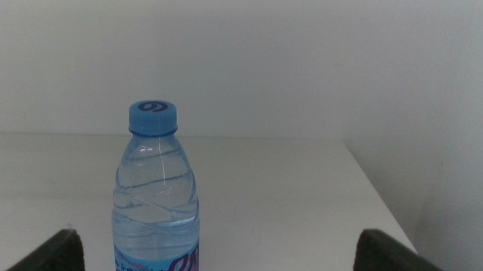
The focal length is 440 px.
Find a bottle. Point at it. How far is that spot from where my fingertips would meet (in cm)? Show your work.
Where the fingertips would meet: pixel (220, 262), depth ≈ 11.9 cm
Bottle: pixel (155, 221), depth ≈ 31.4 cm
Forward = object depth - fingertip depth = 31.4 - 11.9 = 19.5 cm
Right of the fingertips ≈ -3.6 cm
Down from the fingertips ≈ 2.3 cm
Straight-line distance = √(forward² + right² + down²) = √(19.5² + (-3.6)² + 2.3²) = 20.0 cm
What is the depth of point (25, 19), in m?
0.591
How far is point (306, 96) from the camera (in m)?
0.638
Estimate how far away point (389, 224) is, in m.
0.488
